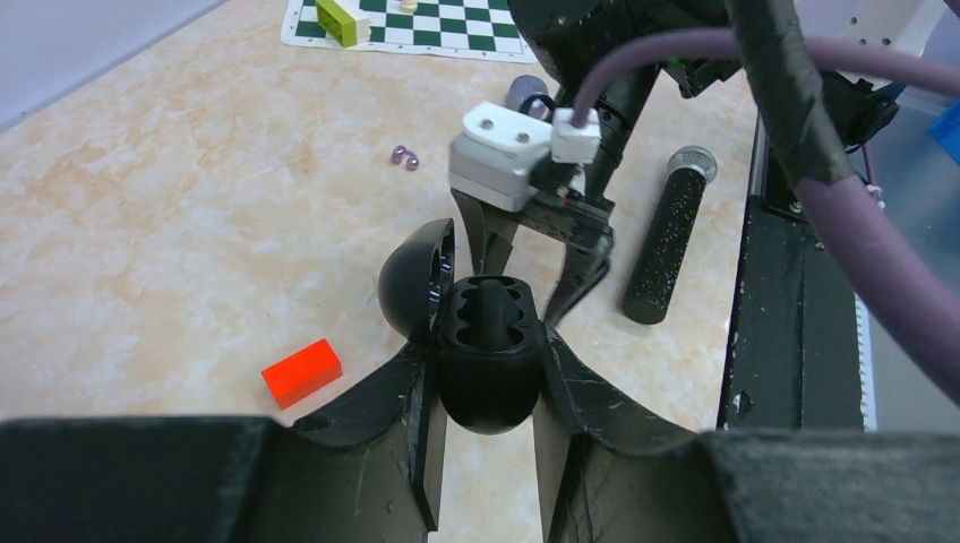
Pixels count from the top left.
Please check if the small red block's width goes beyond 5.5 cm. Reply YES or NO.
NO.

What's the 3D distance the microphone located at (691, 166) to the small red block located at (308, 370) in cm? Just the number.
42.4

How do the microphone and the small red block compare, which is closer to the camera?
small red block

